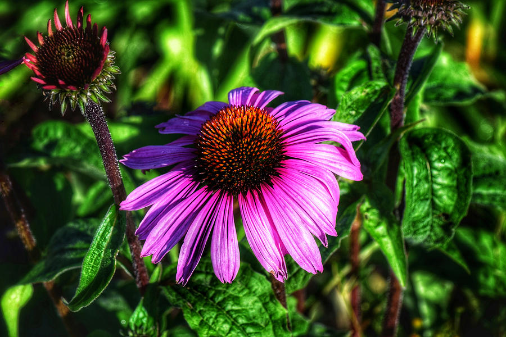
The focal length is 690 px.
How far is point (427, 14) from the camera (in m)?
0.245
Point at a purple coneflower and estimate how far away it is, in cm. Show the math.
Pixel: (249, 178)
Opposite edges: (122, 208), (364, 137)
Size in the image = √((364 − 122)² + (208 − 137)²) = 252 px
Physical size ≈ 9.4 cm
Depth = focal length × physical size / size in the image = 690 × 9.4 / 252 = 25.7 cm
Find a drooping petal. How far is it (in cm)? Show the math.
Pixel: (262, 235)
Opposite edges: (246, 194), (282, 281)
Size in the image = √((282 − 246)² + (281 − 194)²) = 94 px
Physical size ≈ 3.4 cm
Depth = focal length × physical size / size in the image = 690 × 3.4 / 94 = 25.0 cm
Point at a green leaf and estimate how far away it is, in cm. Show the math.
Pixel: (434, 184)
Opposite edges: (432, 246), (437, 129)
Size in the image = √((437 − 432)² + (246 − 129)²) = 117 px
Physical size ≈ 4.8 cm
Depth = focal length × physical size / size in the image = 690 × 4.8 / 117 = 28.3 cm
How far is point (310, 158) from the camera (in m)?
0.253
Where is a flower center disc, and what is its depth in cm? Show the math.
Pixel: (239, 149)
Opposite edges: (203, 182), (274, 118)
Size in the image = √((274 − 203)² + (182 − 118)²) = 96 px
Physical size ≈ 3.6 cm
Depth = focal length × physical size / size in the image = 690 × 3.6 / 96 = 25.9 cm
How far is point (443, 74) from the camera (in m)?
0.361
